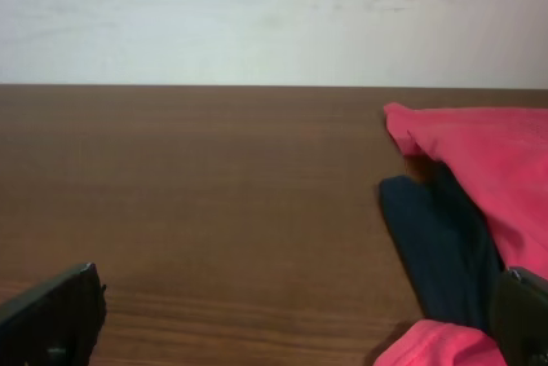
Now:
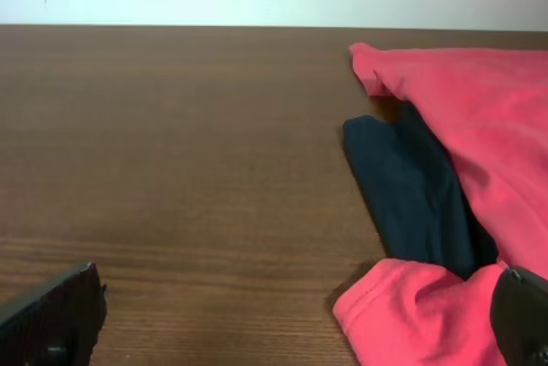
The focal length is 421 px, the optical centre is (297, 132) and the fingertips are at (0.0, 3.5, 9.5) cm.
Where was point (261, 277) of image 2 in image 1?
[301, 334]
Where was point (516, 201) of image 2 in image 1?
out of view
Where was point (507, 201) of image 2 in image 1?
[543, 264]
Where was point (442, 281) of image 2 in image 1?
[480, 345]
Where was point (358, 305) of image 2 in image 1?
out of view
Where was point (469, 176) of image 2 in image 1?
[504, 238]
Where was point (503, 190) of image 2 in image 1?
[539, 253]
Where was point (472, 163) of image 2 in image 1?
[506, 225]
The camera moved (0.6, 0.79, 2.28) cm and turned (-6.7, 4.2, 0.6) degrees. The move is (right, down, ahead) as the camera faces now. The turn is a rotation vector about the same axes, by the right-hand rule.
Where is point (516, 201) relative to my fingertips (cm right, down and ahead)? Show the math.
Match in image 1: out of view, so can't triangulate
Depth by eye: about 27.6 cm
Right of the camera = (x - centre x) * depth / focal length = (516 - 297) * 27.6 / 421 = 14.4 cm
Down from the camera = (y - centre y) * depth / focal length = (201 - 132) * 27.6 / 421 = 4.5 cm
From the fingertips = (right, down, depth) - fingertips = (14.4, 4.5, 27.6) - (0.0, 3.5, 9.5) = (14.4, 1.0, 18.1) cm
Between the fingers? no
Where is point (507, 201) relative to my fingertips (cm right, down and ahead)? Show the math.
Match in image 1: (543, 264)
Lens distortion: small
Corrected for the turn = (543, 264) rotated by (6.7, -4.2, -0.6) degrees = (498, 205)
Disparity in x = 498 - 507 = -9 px, too small to triangulate
Depth by eye: about 27.7 cm
Right of the camera = (x - centre x) * depth / focal length = (507 - 297) * 27.7 / 421 = 13.8 cm
Down from the camera = (y - centre y) * depth / focal length = (201 - 132) * 27.7 / 421 = 4.5 cm
From the fingertips = (right, down, depth) - fingertips = (13.8, 4.5, 27.7) - (0.0, 3.5, 9.5) = (13.8, 1.0, 18.2) cm
Between the fingers? no
